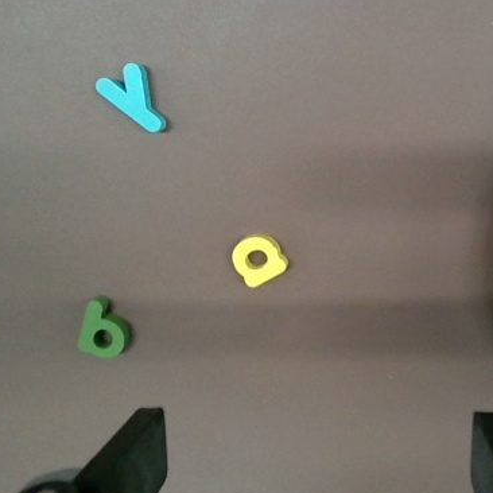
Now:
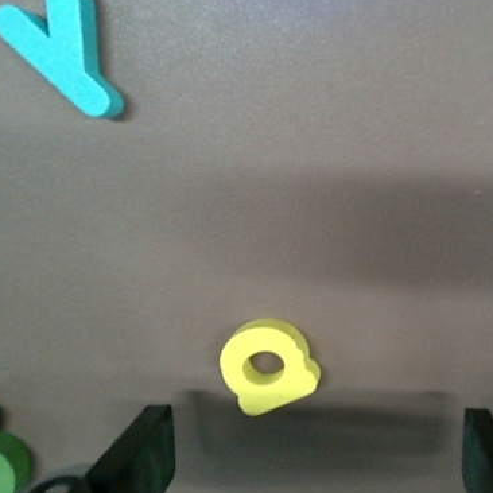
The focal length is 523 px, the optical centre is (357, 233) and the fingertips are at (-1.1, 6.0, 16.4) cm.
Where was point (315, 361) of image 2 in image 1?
[284, 254]
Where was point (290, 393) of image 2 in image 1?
[272, 273]
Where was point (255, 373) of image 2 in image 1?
[251, 263]
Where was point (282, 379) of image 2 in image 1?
[266, 265]
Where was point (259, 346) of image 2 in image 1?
[253, 248]
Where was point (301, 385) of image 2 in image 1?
[277, 268]
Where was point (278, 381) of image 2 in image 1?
[264, 267]
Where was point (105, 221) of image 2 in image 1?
[161, 188]
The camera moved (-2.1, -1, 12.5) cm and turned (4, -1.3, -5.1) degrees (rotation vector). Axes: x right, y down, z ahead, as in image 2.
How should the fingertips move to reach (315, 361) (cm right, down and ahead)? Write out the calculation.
Same point in image 1: (284, 254)
Lens distortion: small
Without the rotation = (284, 254) rotated by (-4, 1.3, 5.1) degrees = (293, 284)
Disparity in y = 284 - 361 = -77 px
Pixels from centre = 284 - 233 = 51 px
Depth = (focal length · move down - pixels from centre · move ahead) / disparity = (523 · (-1) - 51 · 12.5) / (-77) = (-523 - 637.5) / (-77) = -1160.5 / (-77) = 15.1 cm
Right of the camera = (x - centre x) · depth / focal length = (315 - 357) · 15.1 / 523 = -1.2 cm
Down from the camera = (y - centre y) · depth / focal length = (361 - 233) · 15.1 / 523 = 3.7 cm
Offset = (right, down, depth) - fingertips = (-1.2, 3.7, 15.1) - (-1.1, 6.0, 16.4) = (-0.1, -2.3, -1.3) cm
If I closed now, would that point be between the fingertips? no
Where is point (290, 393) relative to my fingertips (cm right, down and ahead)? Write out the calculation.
Same point in image 1: (272, 273)
Lens distortion: small
Without the rotation = (272, 273) rotated by (-4, 1.3, 5.1) degrees = (279, 302)
Disparity in y = 302 - 393 = -91 px
Pixels from centre = 302 - 233 = 69 px
Depth = (focal length · move down - pixels from centre · move ahead) / disparity = (523 · (-1) - 69 · 12.5) / (-91) = (-523 - 862.5) / (-91) = -1385.5 / (-91) = 15.2 cm
Right of the camera = (x - centre x) · depth / focal length = (290 - 357) · 15.2 / 523 = -1.9 cm
Down from the camera = (y - centre y) · depth / focal length = (393 - 233) · 15.2 / 523 = 4.7 cm
Offset = (right, down, depth) - fingertips = (-1.9, 4.7, 15.2) - (-1.1, 6.0, 16.4) = (-0.8, -1.3, -1.2) cm
If I closed now, would that point be between the fingertips? maybe
